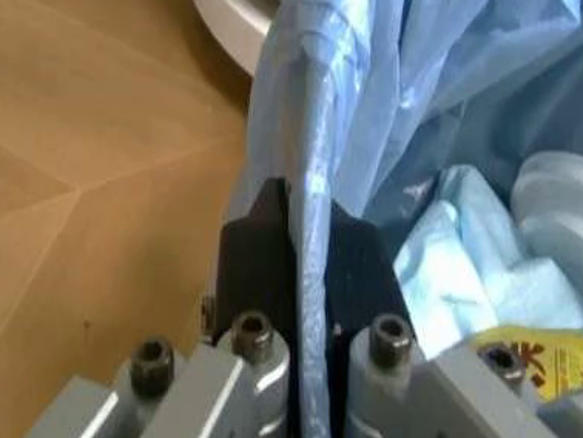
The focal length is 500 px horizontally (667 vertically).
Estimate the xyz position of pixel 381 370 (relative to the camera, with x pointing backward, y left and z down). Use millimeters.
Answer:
(-86, -15, 19)

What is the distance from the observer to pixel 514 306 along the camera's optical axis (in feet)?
0.69

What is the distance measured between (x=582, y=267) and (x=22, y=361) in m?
0.38

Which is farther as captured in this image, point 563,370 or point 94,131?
point 94,131

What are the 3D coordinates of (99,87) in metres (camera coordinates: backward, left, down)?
(-0.500, 0.200, -0.103)

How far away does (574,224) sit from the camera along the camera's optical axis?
21.4 cm

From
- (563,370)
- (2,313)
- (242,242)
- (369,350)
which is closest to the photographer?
(369,350)

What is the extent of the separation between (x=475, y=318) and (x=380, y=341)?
130mm

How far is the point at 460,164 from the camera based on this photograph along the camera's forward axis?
9.74 inches

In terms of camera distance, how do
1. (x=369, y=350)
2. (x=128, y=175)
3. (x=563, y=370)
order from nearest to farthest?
1. (x=369, y=350)
2. (x=563, y=370)
3. (x=128, y=175)

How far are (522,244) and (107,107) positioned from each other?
1.315 ft

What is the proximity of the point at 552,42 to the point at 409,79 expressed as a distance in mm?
66

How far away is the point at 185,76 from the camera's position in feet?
1.71

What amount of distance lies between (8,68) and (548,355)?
51.7 cm

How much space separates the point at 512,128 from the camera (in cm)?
23.4

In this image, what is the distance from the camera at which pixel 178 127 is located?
0.49 m

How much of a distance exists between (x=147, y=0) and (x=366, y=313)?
531 mm

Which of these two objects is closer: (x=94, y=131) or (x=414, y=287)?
(x=414, y=287)

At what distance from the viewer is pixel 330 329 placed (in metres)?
0.10

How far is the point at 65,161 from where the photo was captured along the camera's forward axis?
461 mm

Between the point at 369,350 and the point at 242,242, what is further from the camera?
the point at 242,242

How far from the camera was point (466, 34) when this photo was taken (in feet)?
0.65

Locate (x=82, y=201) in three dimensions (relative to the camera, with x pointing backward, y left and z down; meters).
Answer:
(-0.448, 0.195, -0.012)
